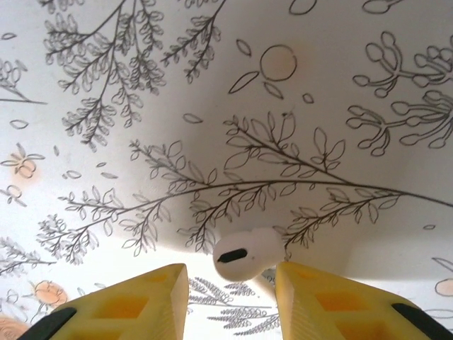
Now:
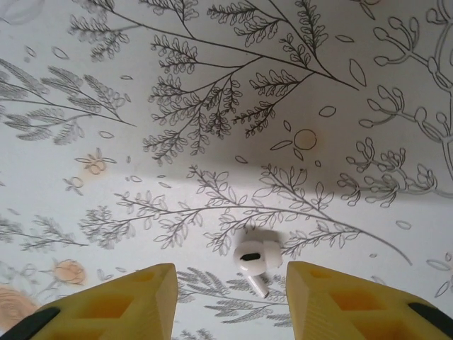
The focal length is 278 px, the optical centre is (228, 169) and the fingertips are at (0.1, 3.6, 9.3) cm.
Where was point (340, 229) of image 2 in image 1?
[367, 194]
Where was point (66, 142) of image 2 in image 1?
out of view
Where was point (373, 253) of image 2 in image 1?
[429, 223]
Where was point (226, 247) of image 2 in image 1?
[211, 244]
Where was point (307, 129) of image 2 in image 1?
[277, 46]
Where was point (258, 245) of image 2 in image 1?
[245, 238]
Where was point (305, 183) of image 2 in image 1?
[296, 135]
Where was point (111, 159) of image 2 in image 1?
[38, 155]
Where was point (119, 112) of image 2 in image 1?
[22, 89]
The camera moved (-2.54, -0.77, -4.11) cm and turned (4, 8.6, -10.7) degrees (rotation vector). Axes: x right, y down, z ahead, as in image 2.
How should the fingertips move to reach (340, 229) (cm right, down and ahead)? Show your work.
Match in image 1: (367, 194)
Lens distortion: small
Without the rotation = (367, 194) rotated by (-4, -8.6, 10.7) degrees = (311, 232)
Parallax in x = 311 − 340 = -29 px
Pixels from centre = 311 − 228 = 83 px
Depth = (focal length × move right − pixels from centre × move ahead) ÷ parallax = (278 × (-2.54) − 83 × (-4.11)) ÷ (-29) = (-706.12 − (-341.13)) ÷ (-29) = -364.99 ÷ (-29) = 12.6 cm
Right of the camera = (x − centre x) × depth ÷ focal length = (340 − 228) × 12.6 ÷ 278 = 5.1 cm
Down from the camera = (y − centre y) × depth ÷ focal length = (229 − 169) × 12.6 ÷ 278 = 2.7 cm
From the fingertips = (right, down, depth) − fingertips = (5.1, 2.7, 12.6) − (0.1, 3.6, 9.3) = (5.0, -0.9, 3.3) cm
If I closed now, would that point be between the fingertips? no
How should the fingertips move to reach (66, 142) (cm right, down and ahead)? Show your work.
Match in image 1: out of view, so can't triangulate
Estimated depth ≈ 12.7 cm
Right of the camera = (x − centre x) × depth ÷ focal length = (66 − 228) × 12.7 ÷ 278 = -7.4 cm
Down from the camera = (y − centre y) × depth ÷ focal length = (142 − 169) × 12.7 ÷ 278 = -1.2 cm
From the fingertips = (right, down, depth) − fingertips = (-7.4, -1.2, 12.7) − (0.1, 3.6, 9.3) = (-7.5, -4.8, 3.4) cm
If I closed now, would that point be between the fingertips? no
